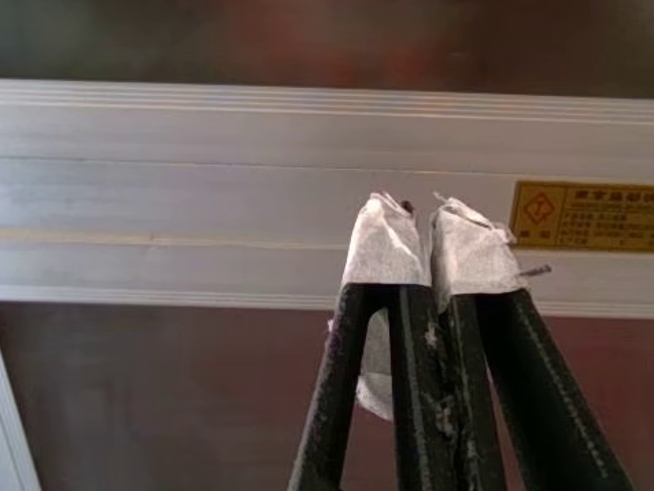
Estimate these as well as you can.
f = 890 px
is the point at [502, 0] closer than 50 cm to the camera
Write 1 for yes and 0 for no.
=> 1
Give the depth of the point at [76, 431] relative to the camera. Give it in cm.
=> Depth: 46.3 cm.
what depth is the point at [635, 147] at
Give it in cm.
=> Around 35.5 cm.
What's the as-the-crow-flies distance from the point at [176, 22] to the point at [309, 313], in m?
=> The distance is about 0.144 m.
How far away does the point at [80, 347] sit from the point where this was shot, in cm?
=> It's roughly 42.7 cm from the lens.
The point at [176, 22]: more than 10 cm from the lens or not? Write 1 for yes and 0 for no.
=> 1
